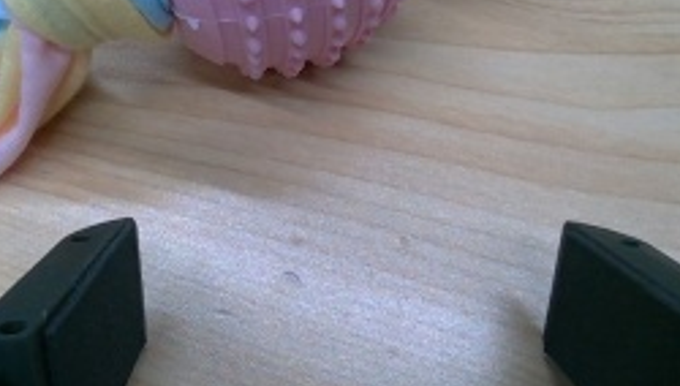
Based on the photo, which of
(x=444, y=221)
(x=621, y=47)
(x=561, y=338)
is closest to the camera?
(x=561, y=338)

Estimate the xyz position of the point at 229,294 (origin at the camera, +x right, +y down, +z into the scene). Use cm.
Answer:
(-2.0, 1.9, 10.5)

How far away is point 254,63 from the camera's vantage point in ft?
0.371

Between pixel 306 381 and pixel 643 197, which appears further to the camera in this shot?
pixel 643 197

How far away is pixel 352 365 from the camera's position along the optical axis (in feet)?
0.328

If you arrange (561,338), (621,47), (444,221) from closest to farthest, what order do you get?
(561,338) < (444,221) < (621,47)

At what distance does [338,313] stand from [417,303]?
1.4cm

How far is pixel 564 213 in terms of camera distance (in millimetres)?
120

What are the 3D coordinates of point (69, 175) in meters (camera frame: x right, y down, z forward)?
(-0.055, -0.004, 0.117)

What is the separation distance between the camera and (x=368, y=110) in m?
0.131

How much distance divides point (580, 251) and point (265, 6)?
6.3 centimetres

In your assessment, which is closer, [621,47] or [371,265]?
[371,265]

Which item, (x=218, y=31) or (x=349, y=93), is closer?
(x=218, y=31)

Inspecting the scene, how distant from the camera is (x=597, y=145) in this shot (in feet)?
0.424

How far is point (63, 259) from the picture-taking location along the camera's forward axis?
2.85 inches

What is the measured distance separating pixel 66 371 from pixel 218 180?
0.062 m

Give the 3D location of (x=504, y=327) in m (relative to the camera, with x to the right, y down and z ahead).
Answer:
(0.029, 0.024, 0.106)

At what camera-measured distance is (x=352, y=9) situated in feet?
0.356

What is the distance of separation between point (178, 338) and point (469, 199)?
62 millimetres

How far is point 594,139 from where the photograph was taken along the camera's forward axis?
0.130 m

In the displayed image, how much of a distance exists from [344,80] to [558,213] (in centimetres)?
5.4

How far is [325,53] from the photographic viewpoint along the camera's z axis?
0.381ft

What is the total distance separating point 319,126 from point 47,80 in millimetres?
54
